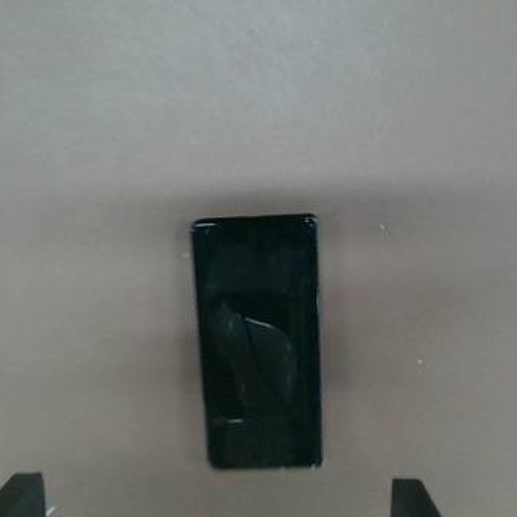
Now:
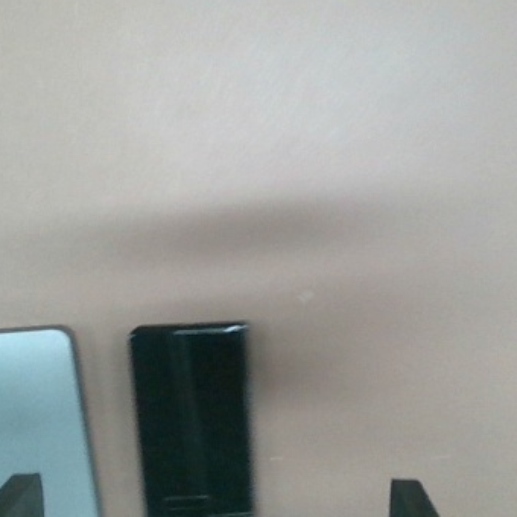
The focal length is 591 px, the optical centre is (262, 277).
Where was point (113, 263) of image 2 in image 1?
out of view
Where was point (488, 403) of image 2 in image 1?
[5, 337]
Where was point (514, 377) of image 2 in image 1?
[29, 313]
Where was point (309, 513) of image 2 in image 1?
out of view
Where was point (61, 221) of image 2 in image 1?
out of view
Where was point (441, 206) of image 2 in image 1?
out of view
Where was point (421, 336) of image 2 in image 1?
out of view
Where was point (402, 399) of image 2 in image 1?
out of view
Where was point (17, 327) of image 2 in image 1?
out of view
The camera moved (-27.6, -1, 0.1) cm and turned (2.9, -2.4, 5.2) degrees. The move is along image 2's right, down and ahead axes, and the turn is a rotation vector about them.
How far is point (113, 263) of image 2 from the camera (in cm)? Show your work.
Same point in image 1: out of view, so can't triangulate
Depth by eye ~ 34.9 cm
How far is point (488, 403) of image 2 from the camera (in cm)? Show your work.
Same point in image 1: (5, 337)
Lens distortion: small
With the camera's turn undone = (5, 337) rotated by (-2.9, 2.4, -5.2) degrees = (40, 388)
Shift in x = 40 - 488 = -448 px
Pixels from centre = 40 - 262 = -222 px
Depth = (focal length * move right - pixels from centre * move ahead) / shift = (591 * (-27.6) - (-222) * 0.1) / (-448) = (-16311.6 - (-22.2)) / (-448) = -16289.4 / (-448) = 36.4 cm
